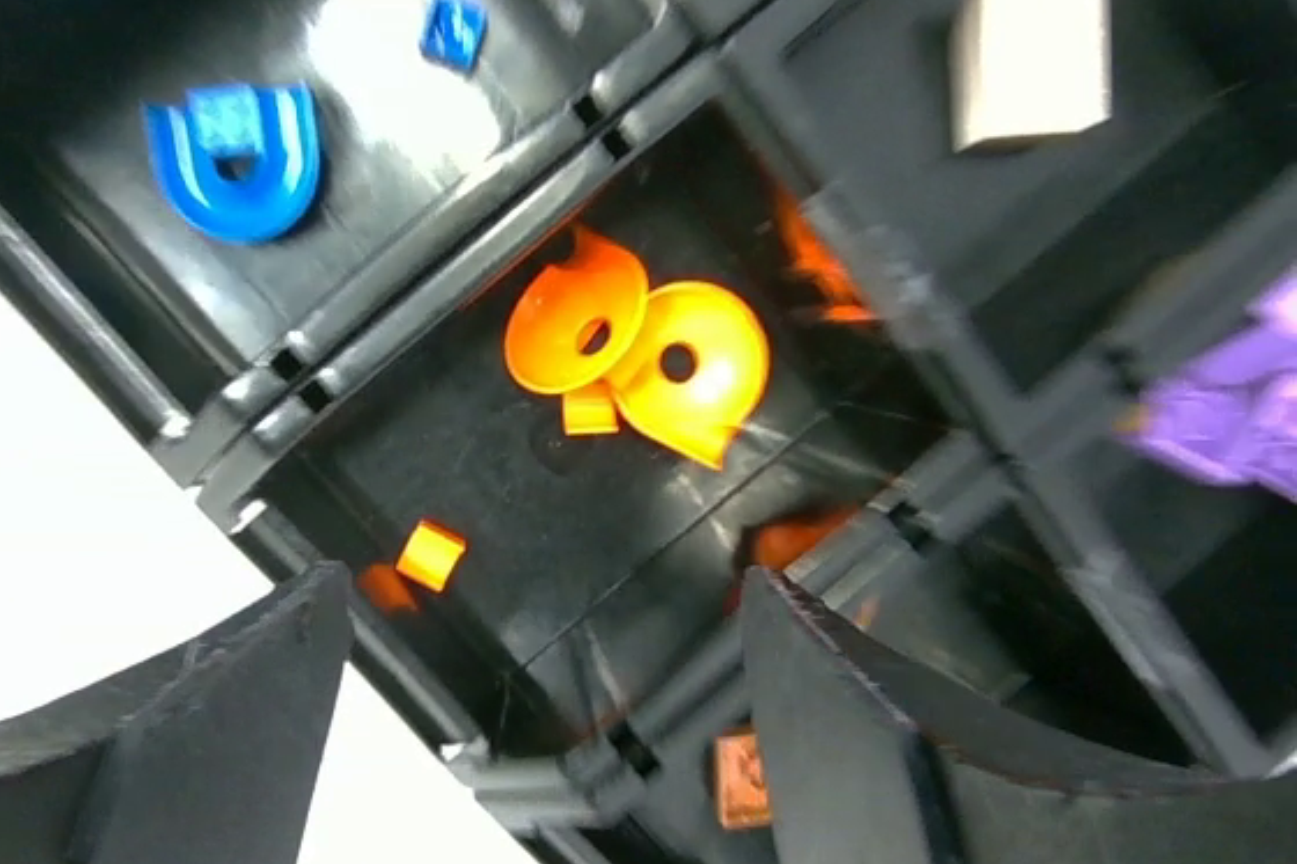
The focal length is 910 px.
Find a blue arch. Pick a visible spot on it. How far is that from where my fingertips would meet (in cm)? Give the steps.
Where the fingertips would meet: at (541, 585), depth ≈ 14.9 cm
Blue arch: at (265, 128), depth ≈ 25.0 cm
Ahead = object depth − fingertip depth = 25.0 − 14.9 = 10.1 cm
Right of the fingertips ≈ -8.0 cm
Down from the fingertips ≈ -11.4 cm
Total distance = √(ahead² + right² + down²) = √(10.1² + (-8.0)² + (-11.4)²) = 17.2 cm
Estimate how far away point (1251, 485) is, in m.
0.309
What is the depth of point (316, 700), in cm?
13.2
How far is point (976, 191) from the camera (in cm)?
28.9
